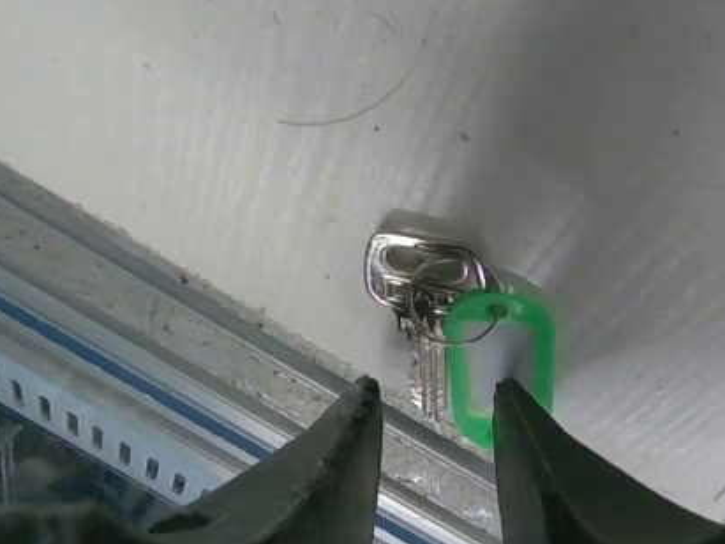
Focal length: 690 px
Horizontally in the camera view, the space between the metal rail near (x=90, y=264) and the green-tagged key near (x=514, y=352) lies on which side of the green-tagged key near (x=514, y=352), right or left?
left
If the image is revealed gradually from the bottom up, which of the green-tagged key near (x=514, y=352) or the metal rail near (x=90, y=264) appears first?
the green-tagged key
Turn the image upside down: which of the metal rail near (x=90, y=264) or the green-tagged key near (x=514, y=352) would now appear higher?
the green-tagged key
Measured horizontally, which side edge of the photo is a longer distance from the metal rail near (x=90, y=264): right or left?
right
